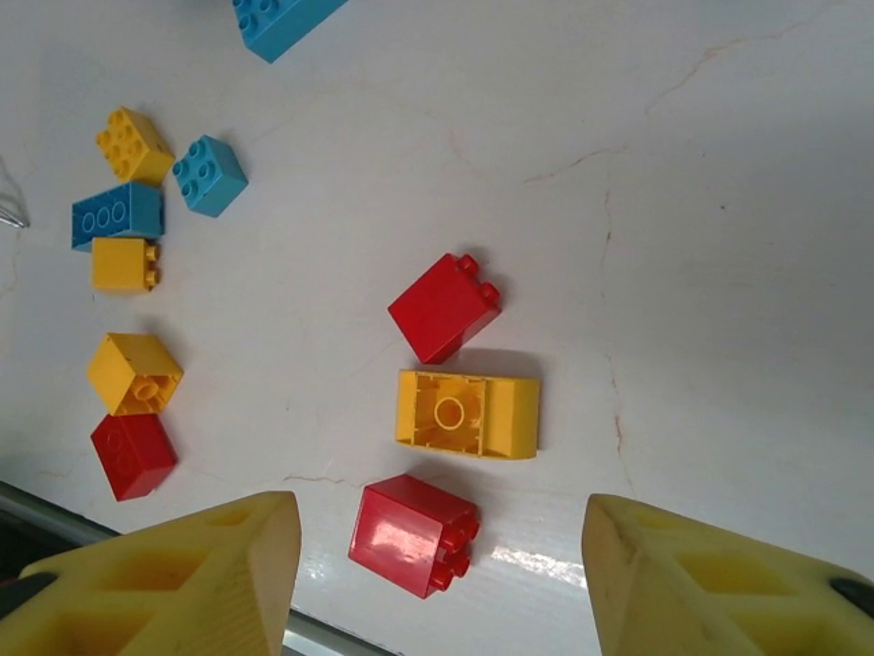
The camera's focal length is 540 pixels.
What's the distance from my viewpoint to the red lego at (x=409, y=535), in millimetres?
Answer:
~209 mm
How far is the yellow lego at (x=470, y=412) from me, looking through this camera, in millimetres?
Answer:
~215 mm
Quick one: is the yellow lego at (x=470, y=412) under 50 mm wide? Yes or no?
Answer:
yes
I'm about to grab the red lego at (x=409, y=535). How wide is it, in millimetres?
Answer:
~50 mm
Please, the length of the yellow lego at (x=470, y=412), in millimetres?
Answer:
~59 mm
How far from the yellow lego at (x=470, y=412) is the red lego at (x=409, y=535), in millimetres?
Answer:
~53 mm
